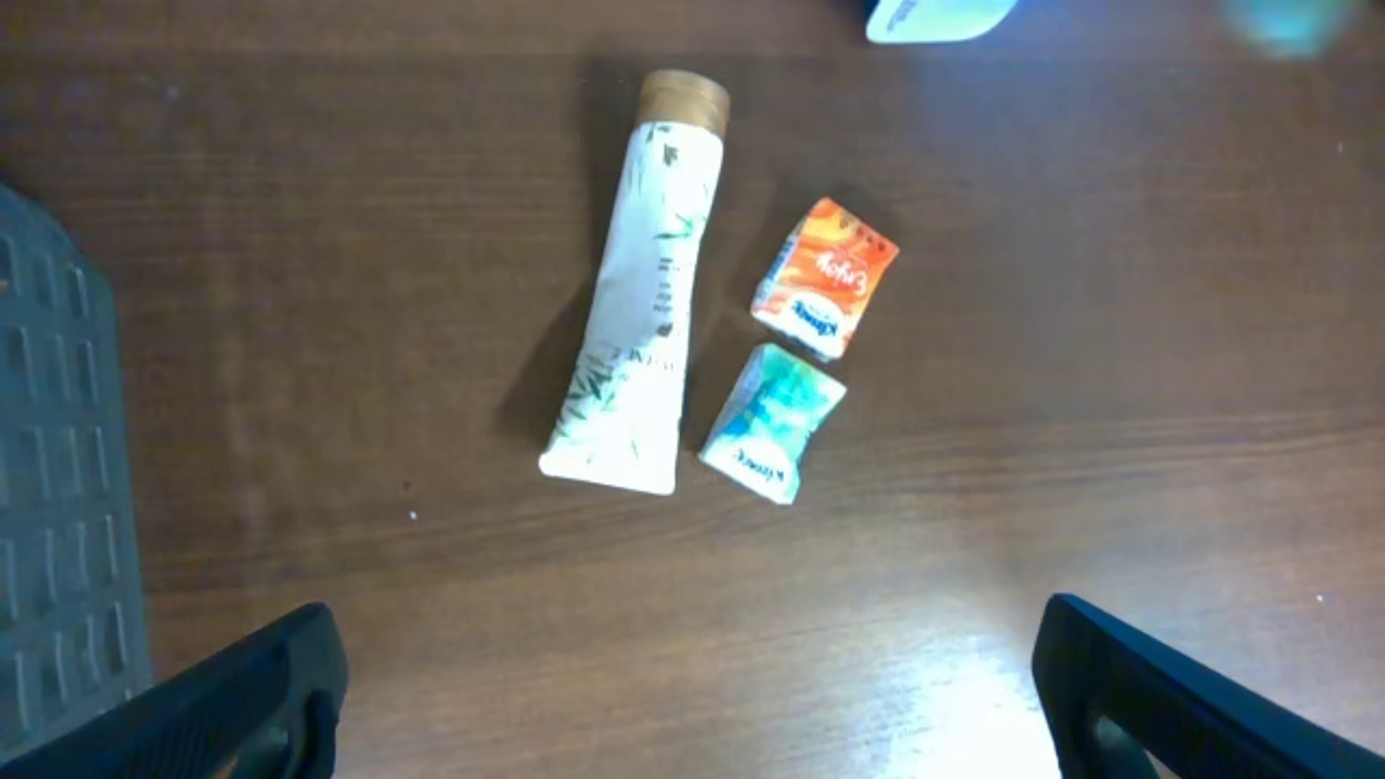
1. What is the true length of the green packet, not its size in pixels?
70 mm.
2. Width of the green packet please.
48 mm.
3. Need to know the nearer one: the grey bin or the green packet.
The grey bin.
